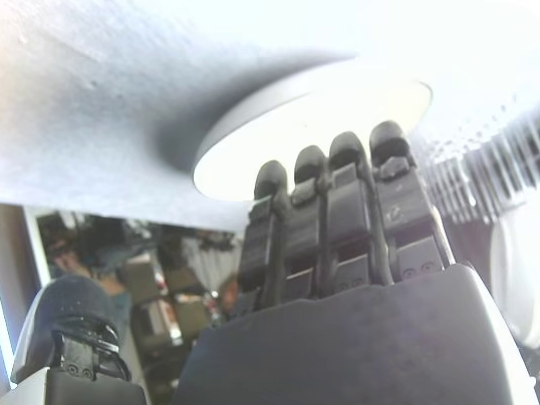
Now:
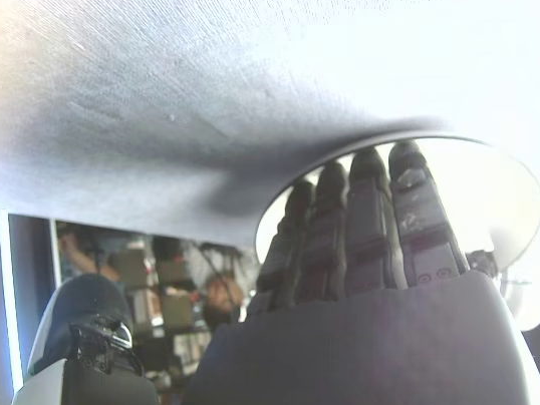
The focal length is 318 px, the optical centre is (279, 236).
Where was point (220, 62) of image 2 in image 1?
out of view
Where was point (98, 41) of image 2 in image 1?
out of view
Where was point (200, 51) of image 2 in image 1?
out of view
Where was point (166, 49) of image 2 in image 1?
out of view
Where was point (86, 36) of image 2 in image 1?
out of view
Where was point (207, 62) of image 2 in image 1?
out of view
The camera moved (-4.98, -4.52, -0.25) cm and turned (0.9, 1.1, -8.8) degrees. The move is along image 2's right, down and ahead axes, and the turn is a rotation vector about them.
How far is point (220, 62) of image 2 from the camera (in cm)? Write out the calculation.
Same point in image 1: out of view, so can't triangulate
Estimated depth ~ 9.5 cm
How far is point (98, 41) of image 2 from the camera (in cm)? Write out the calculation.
Same point in image 1: out of view, so can't triangulate
Estimated depth ~ 7.8 cm
